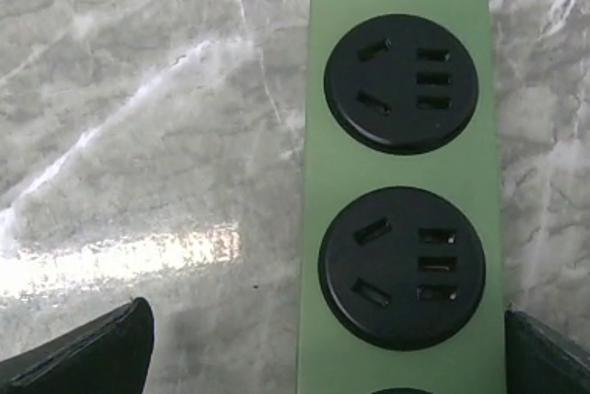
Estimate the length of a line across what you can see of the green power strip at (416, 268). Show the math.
Physical size ≈ 4.4 cm
Opposite edges: (302, 268), (500, 268)
Size in the image = 500 - 302 = 198 px
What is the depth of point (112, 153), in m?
0.173
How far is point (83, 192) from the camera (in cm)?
17.1
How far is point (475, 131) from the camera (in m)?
0.143
